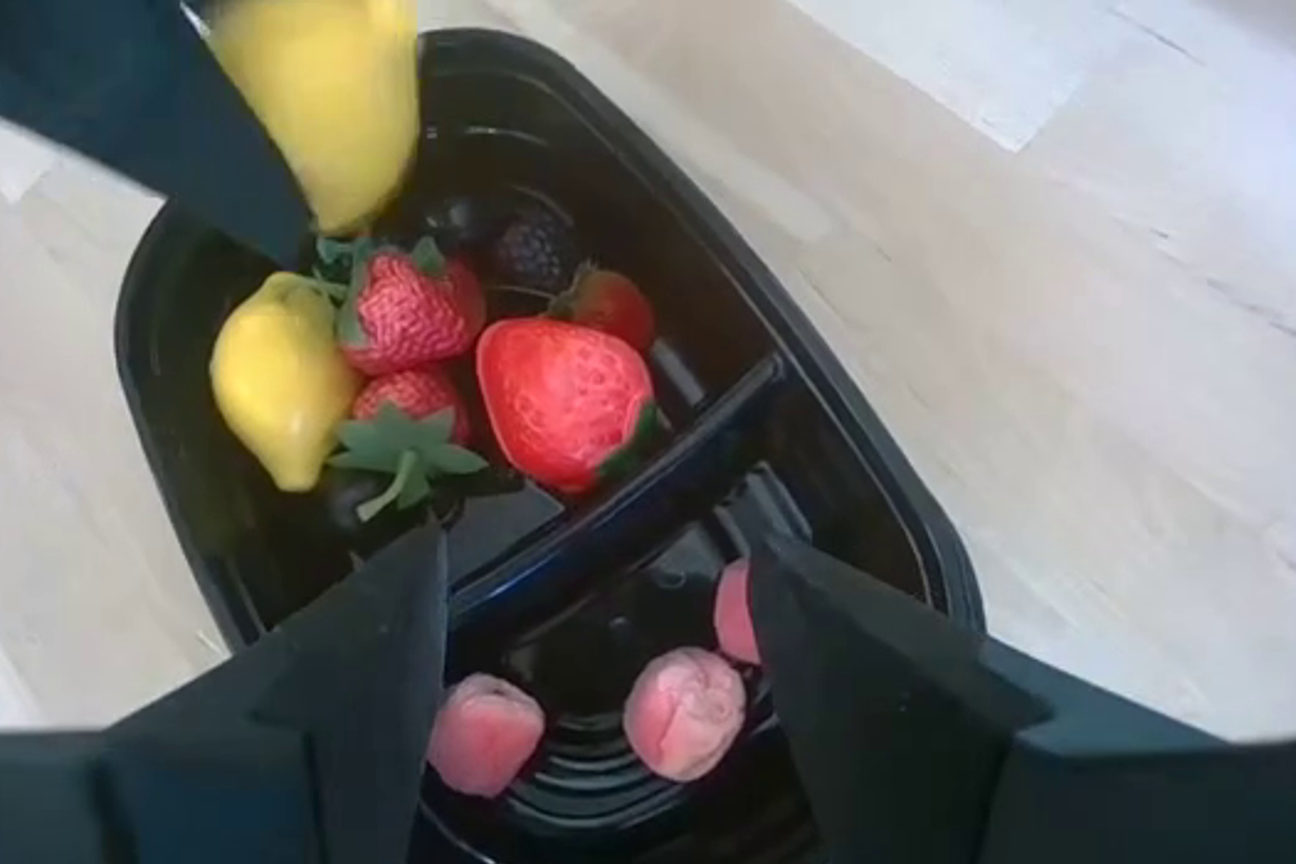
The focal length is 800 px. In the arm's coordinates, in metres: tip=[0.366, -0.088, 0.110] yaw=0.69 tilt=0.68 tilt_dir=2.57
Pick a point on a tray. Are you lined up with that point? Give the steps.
Tray: pixel (161, 282)
Where the gripper would land, going straight down: (676, 626)
Error right in the image ≈ -0.137 m
Error up in the image ≈ 0.095 m
Image right, in the arm's axes = (cos(yaw), sin(yaw)) = (cos(0.69), sin(0.69)) = (0.771, 0.637)
Image up, in the arm's axes = (-sin(yaw), cos(yaw)) = (-0.637, 0.771)
Move = error right × image right + error up × image up = -0.137 × (0.771, 0.637) + 0.095 × (-0.637, 0.771) = (-0.166, -0.014) m
Target = tip + move = (0.366, -0.088) + (-0.166, -0.014) = (0.200, -0.102) m
Distance to move = √((-0.166)² + (-0.014)²) = 0.167 m
Lined up (within 0.02 m)? 0.167 ≥ 0.02, so no
